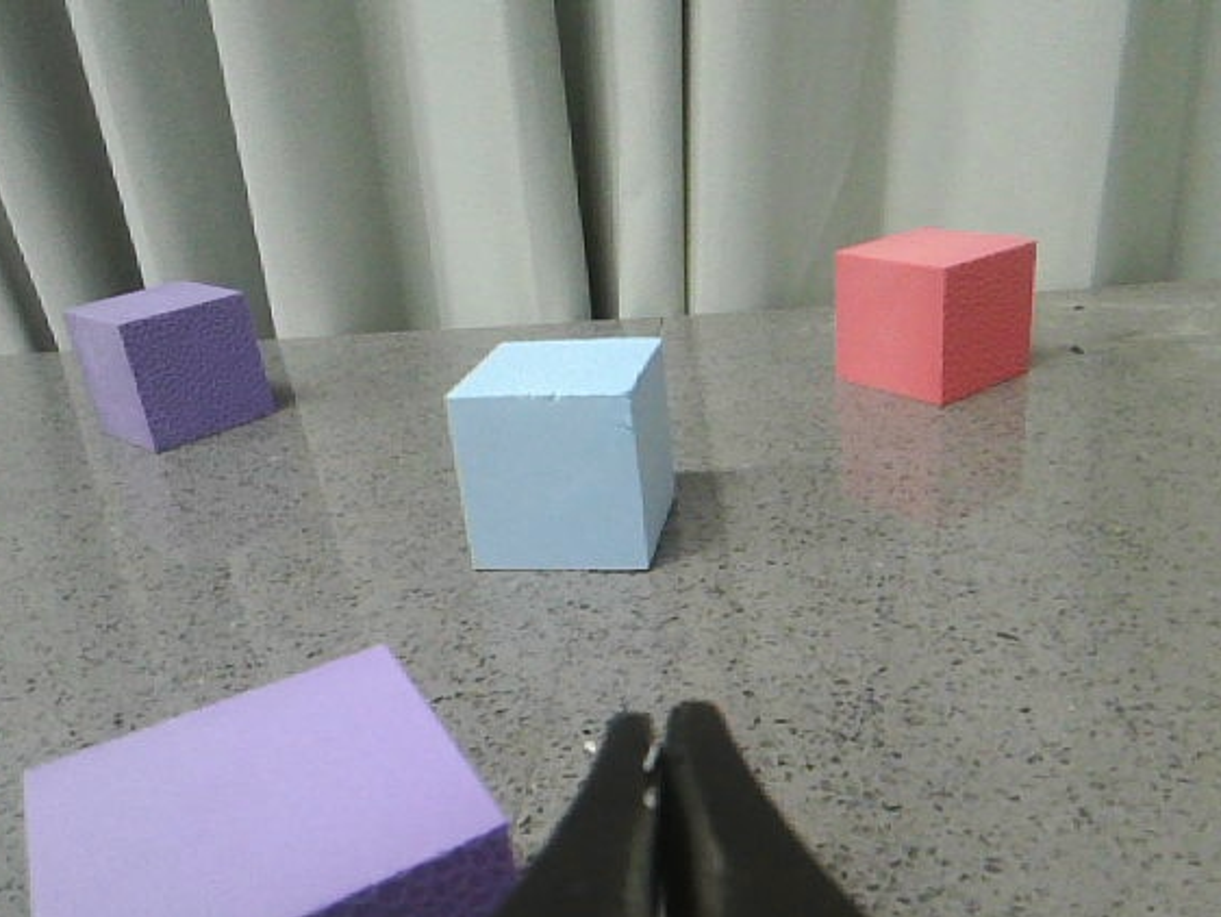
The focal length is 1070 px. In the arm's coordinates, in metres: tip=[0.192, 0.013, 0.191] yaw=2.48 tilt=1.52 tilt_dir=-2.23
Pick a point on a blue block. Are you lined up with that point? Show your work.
Blue block: pixel (561, 453)
Going straight down, the gripper lands: below the image
Offset right in the image ≈ -0.040 m
Offset up in the image ≈ 0.217 m
Image right, in the arm's axes = (cos(yaw), sin(yaw)) = (cos(2.48), sin(2.48)) = (-0.789, 0.614)
Image up, in the arm's axes = (-sin(yaw), cos(yaw)) = (-0.614, -0.789)
Move = offset right * image right + offset up * image up = -0.040 * (-0.789, 0.614) + 0.217 * (-0.614, -0.789) = (-0.102, -0.196) m
Goal = tip + move = (0.192, 0.013) + (-0.102, -0.196) = (0.090, -0.183) m
Distance to move = sqrt((-0.102)^2 + (-0.196)^2) = 0.221 m
Lined up (within 0.02 m)? 0.221 >= 0.02, so no
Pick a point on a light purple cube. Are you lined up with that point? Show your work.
Light purple cube: pixel (255, 837)
Going straight down, the gripper lands: below the image
Offset right in the image ≈ -0.065 m
Offset up in the image ≈ 0.028 m
Image right, in the arm's axes = (cos(yaw), sin(yaw)) = (cos(2.48), sin(2.48)) = (-0.789, 0.614)
Image up, in the arm's axes = (-sin(yaw), cos(yaw)) = (-0.614, -0.789)
Move = offset right * image right + offset up * image up = -0.065 * (-0.789, 0.614) + 0.028 * (-0.614, -0.789) = (0.034, -0.062) m
Goal = tip + move = (0.192, 0.013) + (0.034, -0.062) = (0.226, -0.049) m
Distance to move = sqrt(0.034^2 + (-0.062)^2) = 0.071 m
Lined up (within 0.02 m)? 0.071 >= 0.02, so no
